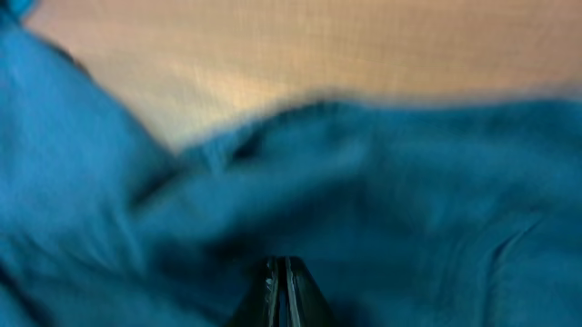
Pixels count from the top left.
**is point (46, 193) closer than 8.8 centimetres to the camera
Answer in JSON.**
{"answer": false}

**Camera-to-point (407, 22) range in cm? Answer in JSON.**
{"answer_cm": 19.1}

**From where this photo was taken, how far away is point (15, 273) in cm? Answer in JSON.**
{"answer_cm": 16.1}

**hey which is further back, point (365, 29) or point (331, 104)
Answer in JSON.**
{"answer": "point (365, 29)"}

**Point (94, 74) to point (365, 29), how far in cm? Answer in JSON.**
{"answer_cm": 22.2}

**Camera distance of point (94, 74) in cm? Answer in JSON.**
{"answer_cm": 24.8}

**Tell me how far into the scene point (251, 52) sits, measured from the camera. In cm, please. Answer in JSON.**
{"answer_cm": 21.3}

